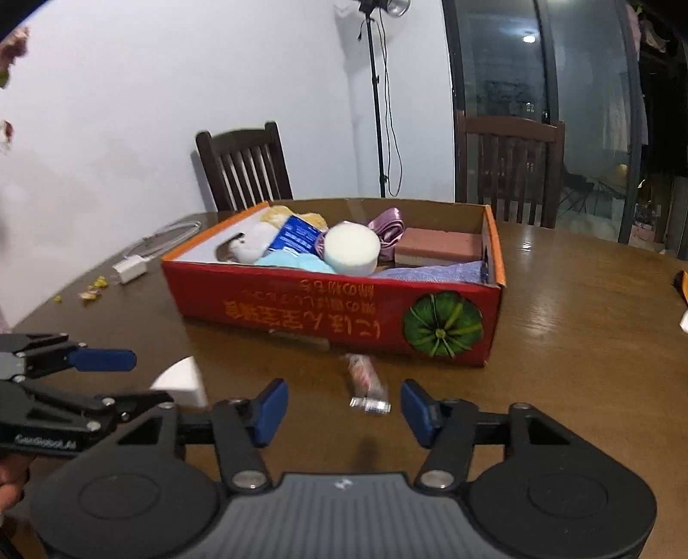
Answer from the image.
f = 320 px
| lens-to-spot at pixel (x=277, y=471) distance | 17.3 cm |
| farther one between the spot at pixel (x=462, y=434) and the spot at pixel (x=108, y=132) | the spot at pixel (x=108, y=132) |
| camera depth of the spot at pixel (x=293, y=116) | 118.1 cm |
